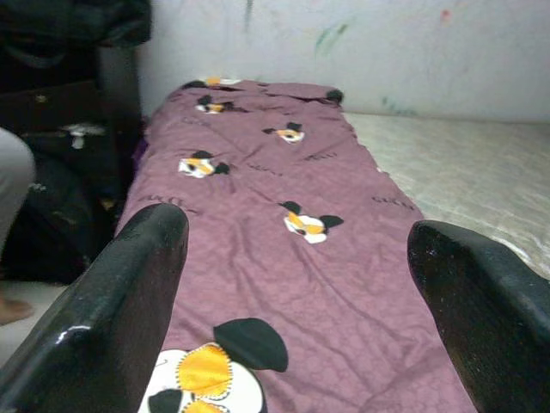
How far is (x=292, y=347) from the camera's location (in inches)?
18.57

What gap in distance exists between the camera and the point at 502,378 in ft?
0.208

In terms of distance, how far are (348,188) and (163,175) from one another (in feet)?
1.440

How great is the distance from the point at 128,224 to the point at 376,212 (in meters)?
0.728

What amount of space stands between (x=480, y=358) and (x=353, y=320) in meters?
0.474

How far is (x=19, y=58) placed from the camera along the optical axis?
2.852 ft

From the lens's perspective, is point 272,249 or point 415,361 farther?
point 272,249

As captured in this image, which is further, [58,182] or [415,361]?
[58,182]

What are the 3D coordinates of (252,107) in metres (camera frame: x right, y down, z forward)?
(-0.088, -0.335, 1.205)

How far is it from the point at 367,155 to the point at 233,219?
49.7 cm

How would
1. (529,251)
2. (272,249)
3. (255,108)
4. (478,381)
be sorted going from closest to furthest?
(478,381) < (272,249) < (529,251) < (255,108)

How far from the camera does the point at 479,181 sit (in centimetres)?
102.1

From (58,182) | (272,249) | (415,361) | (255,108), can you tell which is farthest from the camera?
(255,108)

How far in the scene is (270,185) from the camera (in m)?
0.825

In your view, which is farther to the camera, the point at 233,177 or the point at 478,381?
the point at 233,177

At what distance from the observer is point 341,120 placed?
1219 millimetres

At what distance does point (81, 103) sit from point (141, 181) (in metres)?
0.355

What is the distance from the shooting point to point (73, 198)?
3.336 ft

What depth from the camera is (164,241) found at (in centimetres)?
8.2

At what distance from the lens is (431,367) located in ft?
1.309

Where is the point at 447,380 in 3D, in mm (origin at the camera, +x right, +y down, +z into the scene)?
(184, 191, 379)

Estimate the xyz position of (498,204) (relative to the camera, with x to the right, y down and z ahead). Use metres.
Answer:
(0.577, -0.001, 0.913)

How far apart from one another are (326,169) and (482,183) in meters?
0.474
